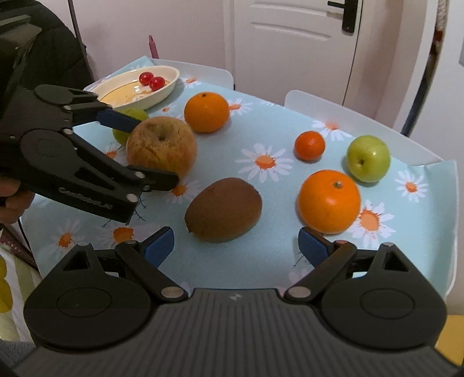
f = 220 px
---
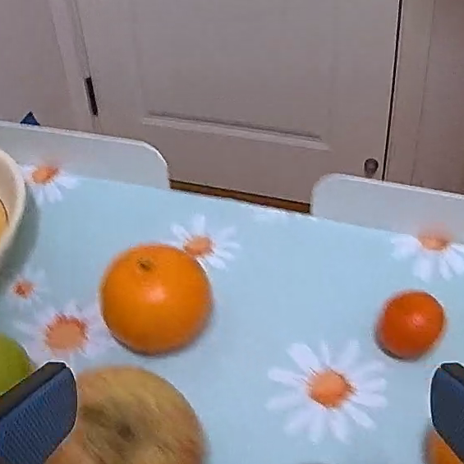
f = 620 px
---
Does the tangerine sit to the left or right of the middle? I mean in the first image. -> right
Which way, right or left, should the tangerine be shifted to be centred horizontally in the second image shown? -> right
